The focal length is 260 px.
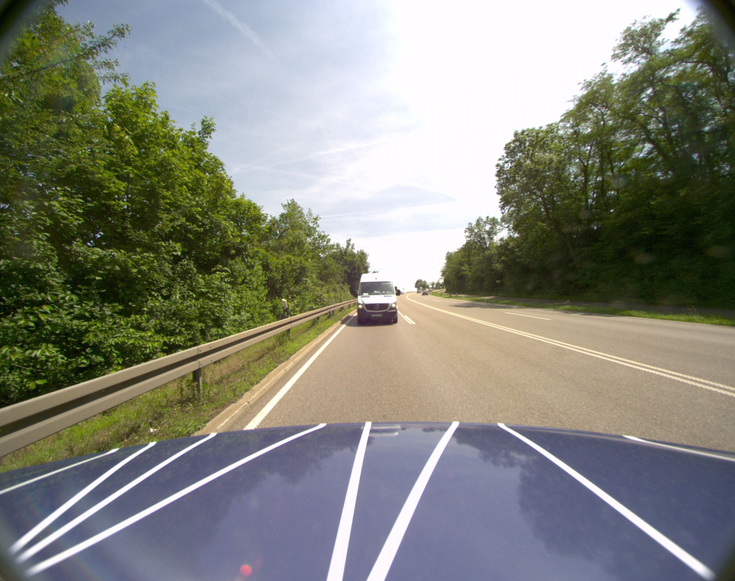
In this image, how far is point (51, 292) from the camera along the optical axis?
13.6ft

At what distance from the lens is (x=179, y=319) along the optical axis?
6213 millimetres

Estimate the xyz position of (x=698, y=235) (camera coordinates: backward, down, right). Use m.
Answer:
(-16.87, -3.80, 21.52)

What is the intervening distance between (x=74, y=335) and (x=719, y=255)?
3057cm

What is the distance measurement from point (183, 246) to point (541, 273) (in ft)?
127

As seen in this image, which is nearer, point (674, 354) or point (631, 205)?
point (674, 354)

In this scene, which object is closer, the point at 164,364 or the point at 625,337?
the point at 164,364

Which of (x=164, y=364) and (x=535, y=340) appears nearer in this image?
(x=164, y=364)

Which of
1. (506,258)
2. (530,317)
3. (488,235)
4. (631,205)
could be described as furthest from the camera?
(488,235)

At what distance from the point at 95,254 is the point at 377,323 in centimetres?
1062

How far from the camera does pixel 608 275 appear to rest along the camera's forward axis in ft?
73.7

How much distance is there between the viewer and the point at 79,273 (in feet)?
15.2

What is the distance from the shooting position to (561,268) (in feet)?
96.0

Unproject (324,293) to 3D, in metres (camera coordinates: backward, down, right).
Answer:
(-20.05, 0.01, -3.44)

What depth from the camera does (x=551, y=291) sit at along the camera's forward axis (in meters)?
32.3

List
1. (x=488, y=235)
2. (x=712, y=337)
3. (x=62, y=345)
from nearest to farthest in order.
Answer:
(x=62, y=345) → (x=712, y=337) → (x=488, y=235)

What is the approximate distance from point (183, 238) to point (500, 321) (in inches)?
531

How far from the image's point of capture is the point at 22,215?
4.09m

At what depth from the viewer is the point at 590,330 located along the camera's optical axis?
9.52 meters

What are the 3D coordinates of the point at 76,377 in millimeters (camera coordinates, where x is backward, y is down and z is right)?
(-4015, 1305, -4548)

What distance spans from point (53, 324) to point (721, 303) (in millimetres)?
27414

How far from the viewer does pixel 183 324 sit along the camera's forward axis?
6077mm

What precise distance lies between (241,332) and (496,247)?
50884 millimetres
